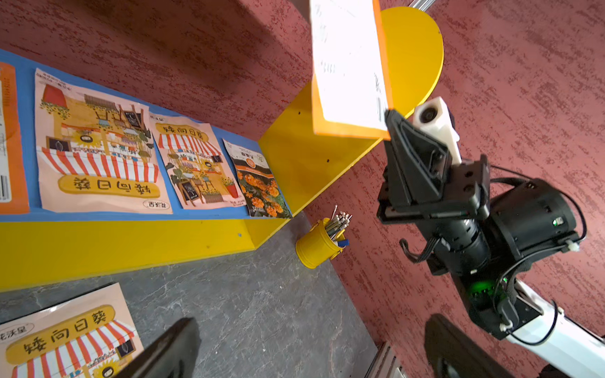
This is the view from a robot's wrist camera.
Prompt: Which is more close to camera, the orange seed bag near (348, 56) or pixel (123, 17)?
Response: the orange seed bag near (348, 56)

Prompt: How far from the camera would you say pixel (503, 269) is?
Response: about 250 mm

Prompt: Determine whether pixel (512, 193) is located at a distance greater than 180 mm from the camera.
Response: yes

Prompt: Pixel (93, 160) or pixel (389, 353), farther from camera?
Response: pixel (389, 353)

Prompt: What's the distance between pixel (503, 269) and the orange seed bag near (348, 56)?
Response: about 266 mm

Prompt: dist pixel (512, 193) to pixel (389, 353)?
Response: about 659 mm

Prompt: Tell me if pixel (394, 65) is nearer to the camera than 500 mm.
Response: yes

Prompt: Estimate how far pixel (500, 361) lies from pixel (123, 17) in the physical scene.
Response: about 1084 mm

